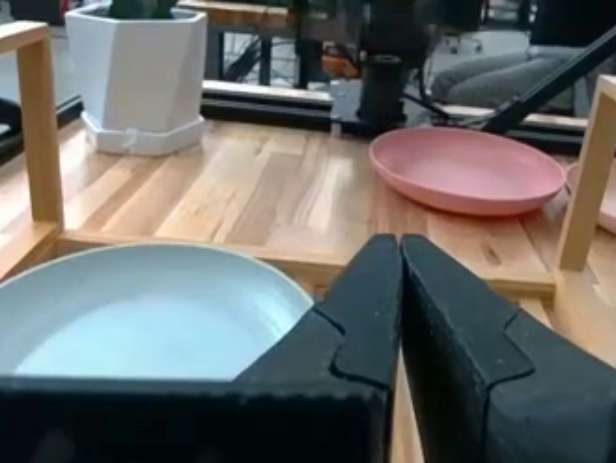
the cream-white plate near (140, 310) left/right of gripper: Left
Aim at the cream-white plate image vertical direction: Down
